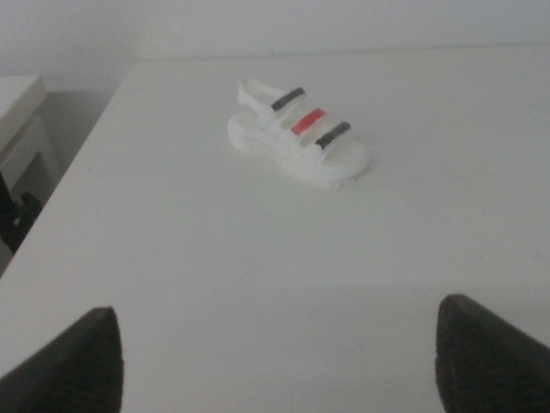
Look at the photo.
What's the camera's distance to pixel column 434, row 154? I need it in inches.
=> 16.6 inches
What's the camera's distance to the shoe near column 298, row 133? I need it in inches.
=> 15.4 inches
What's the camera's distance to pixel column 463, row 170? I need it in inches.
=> 15.7 inches
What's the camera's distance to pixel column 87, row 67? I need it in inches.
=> 24.6 inches
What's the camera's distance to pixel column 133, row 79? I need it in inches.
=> 23.8 inches
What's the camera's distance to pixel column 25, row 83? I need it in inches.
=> 22.5 inches
